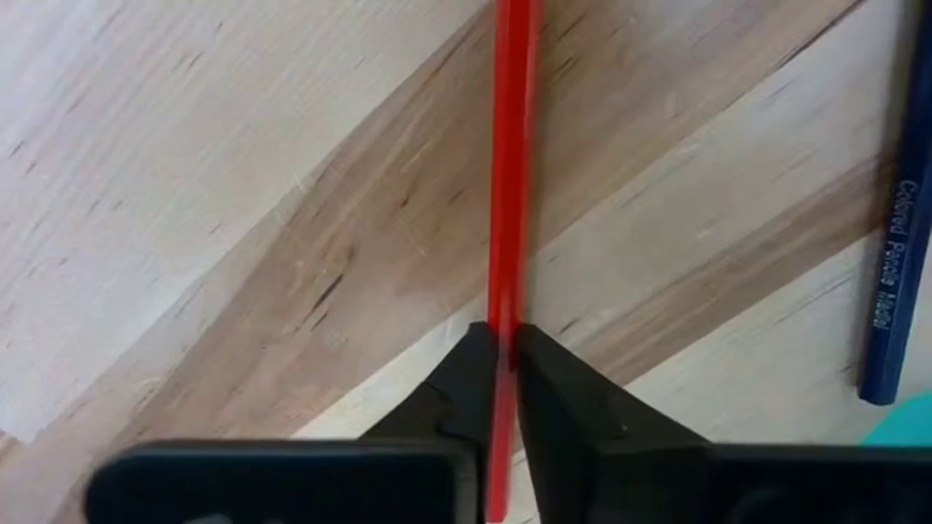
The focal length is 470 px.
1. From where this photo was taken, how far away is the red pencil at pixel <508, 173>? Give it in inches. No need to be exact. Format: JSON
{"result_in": 4}
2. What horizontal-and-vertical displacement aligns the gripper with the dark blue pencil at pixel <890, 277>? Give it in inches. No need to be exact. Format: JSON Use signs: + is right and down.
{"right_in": 3, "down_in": -1}
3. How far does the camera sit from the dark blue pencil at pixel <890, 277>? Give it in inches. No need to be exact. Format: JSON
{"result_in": 4}
